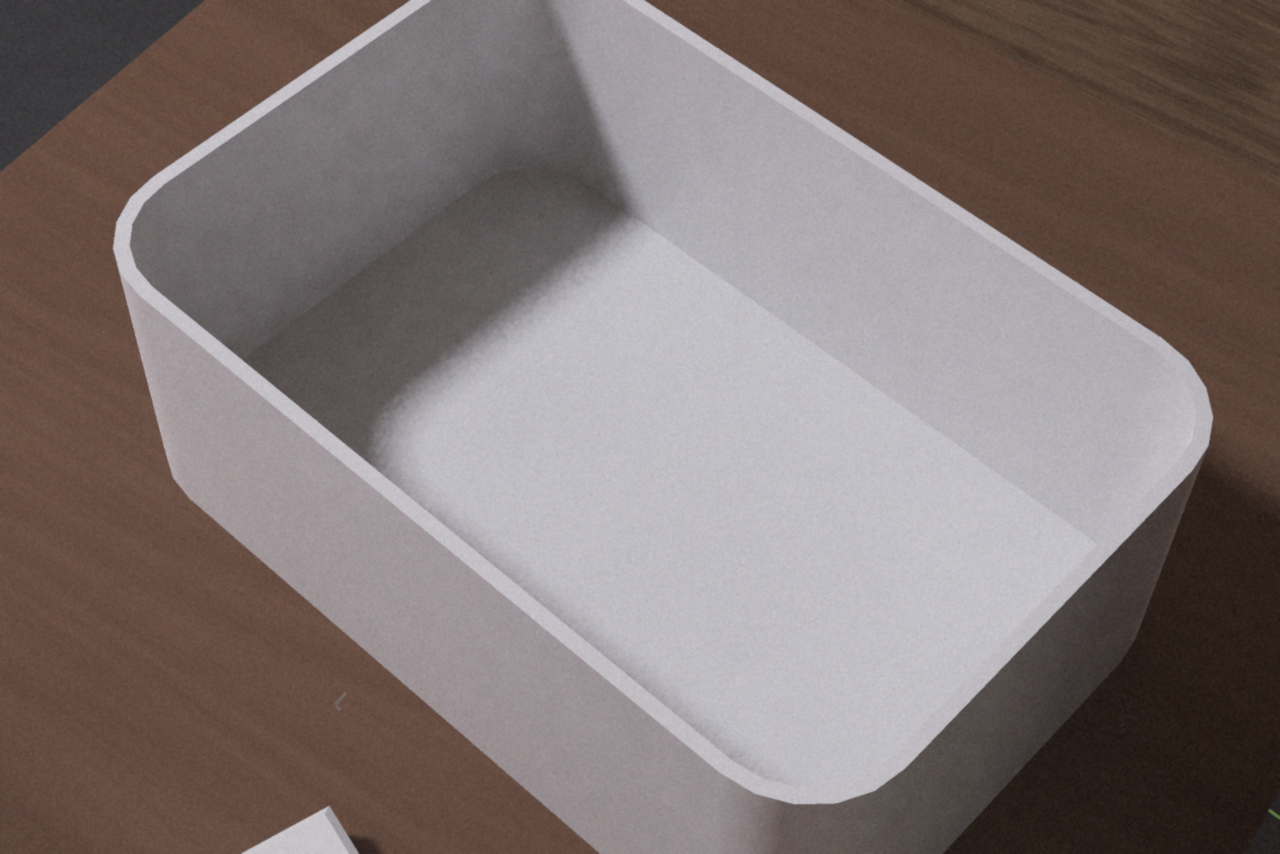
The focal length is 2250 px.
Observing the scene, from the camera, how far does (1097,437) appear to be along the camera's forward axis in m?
0.493

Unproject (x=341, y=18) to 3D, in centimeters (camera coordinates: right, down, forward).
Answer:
(-8.2, -11.3, 62.0)

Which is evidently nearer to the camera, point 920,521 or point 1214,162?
point 920,521

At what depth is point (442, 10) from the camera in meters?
0.524

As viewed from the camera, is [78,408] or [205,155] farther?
[78,408]

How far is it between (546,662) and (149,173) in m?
0.221

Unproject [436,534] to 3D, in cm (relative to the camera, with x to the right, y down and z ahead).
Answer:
(-3.9, 2.1, 43.0)

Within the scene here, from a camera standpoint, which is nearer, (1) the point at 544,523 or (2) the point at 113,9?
(1) the point at 544,523

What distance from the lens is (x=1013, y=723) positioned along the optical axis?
452 mm

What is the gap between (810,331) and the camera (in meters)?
0.549

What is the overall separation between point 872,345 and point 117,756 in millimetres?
197

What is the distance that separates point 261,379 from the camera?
1.482 ft

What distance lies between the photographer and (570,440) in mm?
532

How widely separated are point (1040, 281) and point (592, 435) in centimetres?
11.7

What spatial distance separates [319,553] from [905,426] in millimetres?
145

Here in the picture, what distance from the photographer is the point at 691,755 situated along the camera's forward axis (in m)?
0.406

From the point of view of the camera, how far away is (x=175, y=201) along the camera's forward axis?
489 mm

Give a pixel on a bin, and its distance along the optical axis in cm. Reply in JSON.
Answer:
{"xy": [659, 427], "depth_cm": 53.5}
